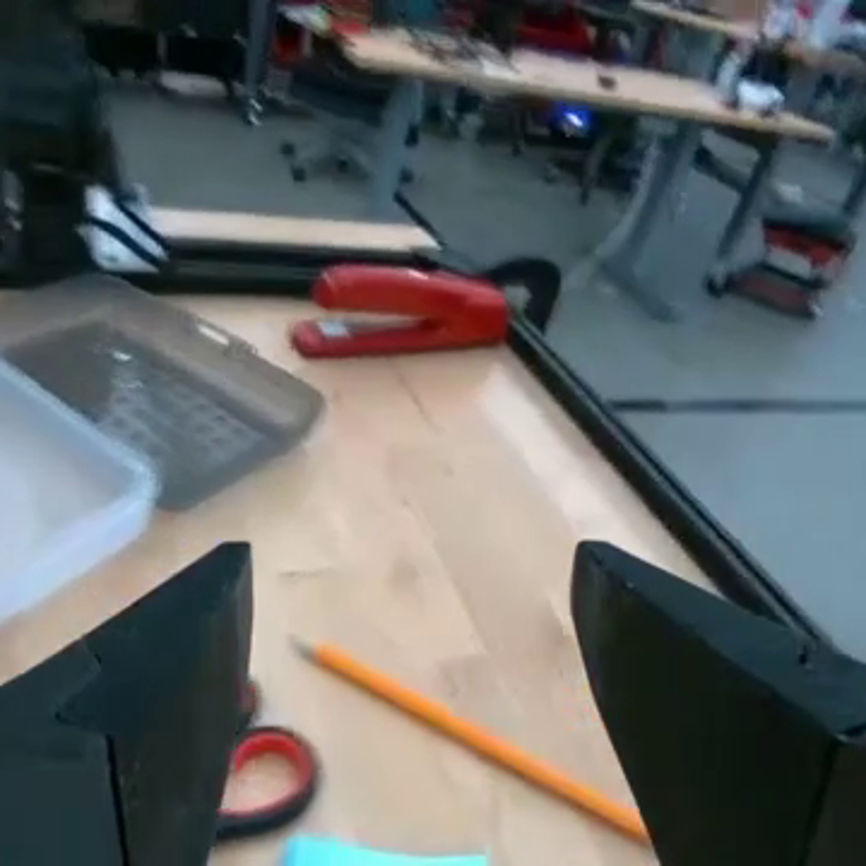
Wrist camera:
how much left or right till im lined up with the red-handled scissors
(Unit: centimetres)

left: 3.9

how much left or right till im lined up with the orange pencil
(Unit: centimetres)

left: 1.4

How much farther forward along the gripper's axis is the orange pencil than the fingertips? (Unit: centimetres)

20.0

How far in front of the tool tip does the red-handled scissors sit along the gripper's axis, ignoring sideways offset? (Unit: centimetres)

15.2

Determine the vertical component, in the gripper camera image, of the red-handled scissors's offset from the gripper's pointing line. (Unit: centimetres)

down: 16.7

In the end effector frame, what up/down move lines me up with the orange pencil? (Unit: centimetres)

down: 16.2

